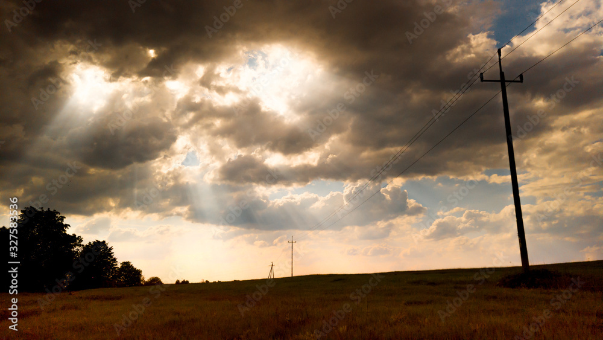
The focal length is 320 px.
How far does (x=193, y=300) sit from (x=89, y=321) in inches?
404

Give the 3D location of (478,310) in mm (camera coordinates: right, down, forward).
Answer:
(6334, 5006, 11508)

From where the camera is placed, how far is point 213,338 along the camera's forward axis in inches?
363

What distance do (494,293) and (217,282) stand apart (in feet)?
204

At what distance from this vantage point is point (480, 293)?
1738 centimetres

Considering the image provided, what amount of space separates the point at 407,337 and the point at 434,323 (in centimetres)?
182

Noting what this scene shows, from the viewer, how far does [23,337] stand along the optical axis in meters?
10.5

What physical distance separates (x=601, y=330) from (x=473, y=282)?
19.7m

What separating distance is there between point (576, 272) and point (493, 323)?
2495cm

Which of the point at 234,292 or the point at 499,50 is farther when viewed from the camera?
the point at 234,292

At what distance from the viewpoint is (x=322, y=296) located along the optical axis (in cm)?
2141

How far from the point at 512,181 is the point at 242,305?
21.1 meters

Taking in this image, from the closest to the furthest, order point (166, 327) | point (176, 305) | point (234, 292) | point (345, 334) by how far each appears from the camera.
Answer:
1. point (345, 334)
2. point (166, 327)
3. point (176, 305)
4. point (234, 292)

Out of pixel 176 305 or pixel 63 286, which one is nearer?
pixel 176 305

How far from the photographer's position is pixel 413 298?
17.1 metres

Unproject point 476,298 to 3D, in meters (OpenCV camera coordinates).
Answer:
(8.46, 6.21, 15.54)

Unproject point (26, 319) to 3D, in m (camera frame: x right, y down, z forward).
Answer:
(-12.73, 6.93, 14.90)

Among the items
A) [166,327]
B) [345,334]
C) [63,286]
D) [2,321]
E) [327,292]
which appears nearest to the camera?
[345,334]

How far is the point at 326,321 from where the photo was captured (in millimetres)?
10414

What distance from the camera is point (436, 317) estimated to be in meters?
10.2

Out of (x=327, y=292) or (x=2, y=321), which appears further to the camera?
(x=327, y=292)

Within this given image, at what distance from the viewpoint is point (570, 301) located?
13000mm

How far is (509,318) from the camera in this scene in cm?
939
